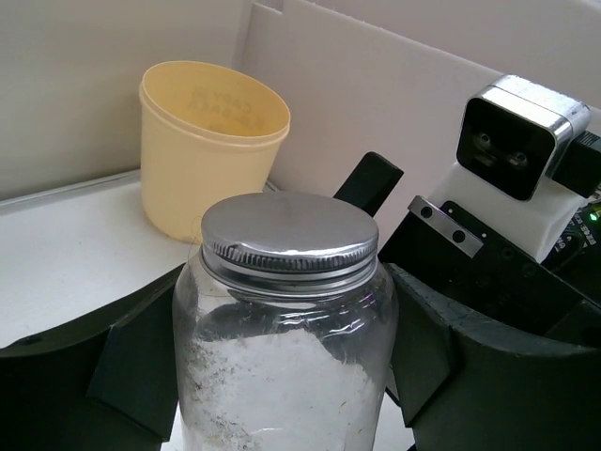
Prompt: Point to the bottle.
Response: (286,310)

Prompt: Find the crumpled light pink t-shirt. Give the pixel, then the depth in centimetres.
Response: This photo doesn't show any crumpled light pink t-shirt.

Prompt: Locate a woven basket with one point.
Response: No woven basket in view, so I can't say.

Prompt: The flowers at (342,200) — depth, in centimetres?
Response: The camera can't see the flowers from here.

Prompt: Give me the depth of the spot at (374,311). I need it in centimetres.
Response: 10.4 cm or so.

